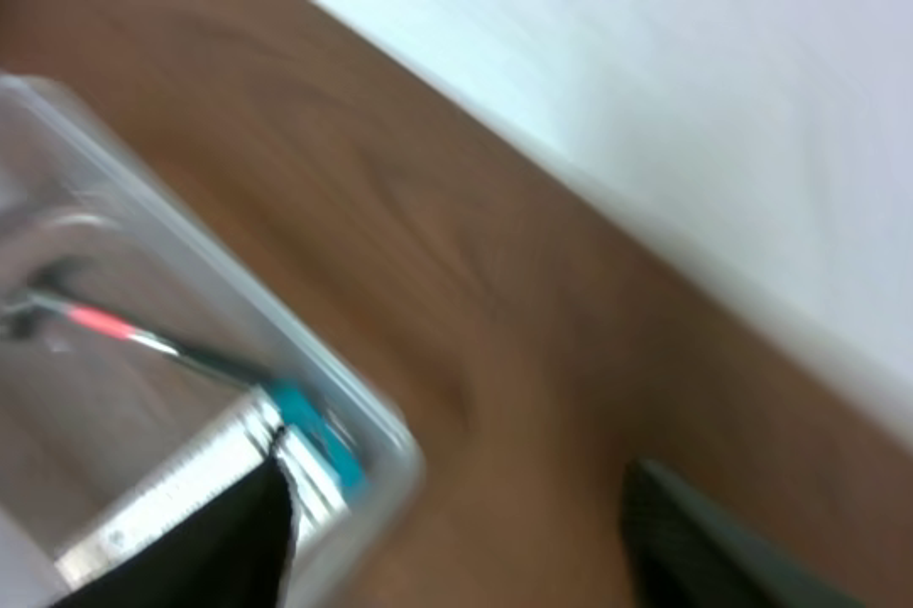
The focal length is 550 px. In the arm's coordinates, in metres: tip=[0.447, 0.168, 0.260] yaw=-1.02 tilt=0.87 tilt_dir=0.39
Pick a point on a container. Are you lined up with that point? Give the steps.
Container: at (63, 416)
Going straight down, the gripper lands at: (375, 536)
Error right in the picture ≈ -0.193 m
Error up in the picture ≈ 0.064 m
Picture right, in the arm's axes = (cos(yaw), sin(yaw)) = (cos(-1.02), sin(-1.02)) = (0.523, -0.852)
Picture up, in the arm's axes = (-sin(yaw), cos(yaw)) = (0.852, 0.523)
Move = error right × picture right + error up × picture up = -0.193 × (0.523, -0.852) + 0.064 × (0.852, 0.523) = (-0.046, 0.198) m
Target = tip + move = (0.447, 0.168) + (-0.046, 0.198) = (0.401, 0.366) m
Distance to move = √((-0.046)² + 0.198²) = 0.203 m
Lined up (within 0.02 m)? 0.203 ≥ 0.02, so no
